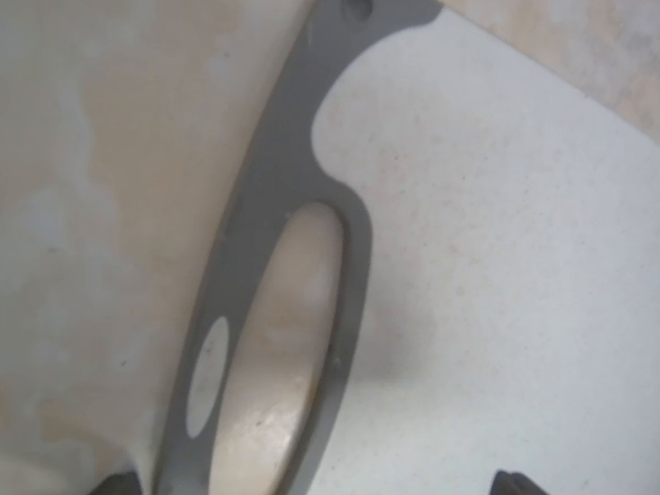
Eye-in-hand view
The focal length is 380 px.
What lateral correction lines the TCP up with the cutting board near x=569, y=305?
a: left 9.6 cm
b: right 9.6 cm
b
what is distance of the cutting board near x=569, y=305 to the camera
a: 9.3 cm
b: 13.5 cm
b
Up or down, in the image from the gripper's camera, to point the fingers at the cutting board near x=569, y=305?
a: up
b: down
a
